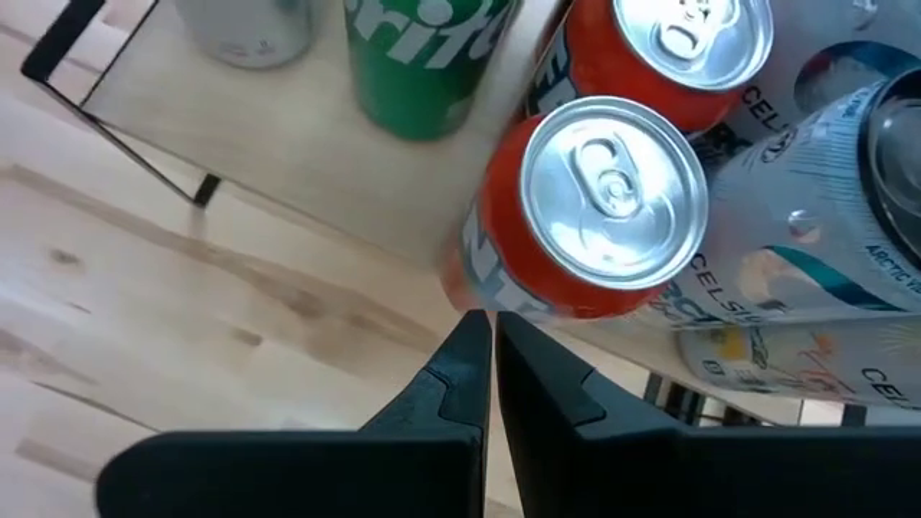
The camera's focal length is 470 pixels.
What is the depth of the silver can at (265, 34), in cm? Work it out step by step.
Real size ≈ 5.5 cm
Endpoints: (190, 34), (311, 34)
Apparent size = 311 − 190 = 121 px
Depth = focal length × real size ÷ apparent size = 470 × 5.5 ÷ 121 = 21.4 cm
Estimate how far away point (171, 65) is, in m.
0.235
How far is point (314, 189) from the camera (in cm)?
23.6
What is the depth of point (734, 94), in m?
0.143
